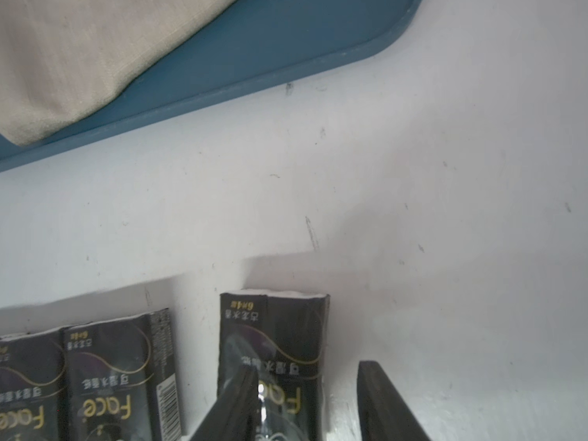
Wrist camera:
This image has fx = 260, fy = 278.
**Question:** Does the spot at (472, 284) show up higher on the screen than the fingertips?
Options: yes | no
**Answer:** yes

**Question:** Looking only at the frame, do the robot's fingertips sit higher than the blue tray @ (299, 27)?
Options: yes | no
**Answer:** no

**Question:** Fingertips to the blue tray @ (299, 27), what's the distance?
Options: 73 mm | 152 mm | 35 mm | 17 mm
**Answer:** 152 mm

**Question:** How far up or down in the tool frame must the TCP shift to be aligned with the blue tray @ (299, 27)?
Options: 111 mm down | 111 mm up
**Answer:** 111 mm up

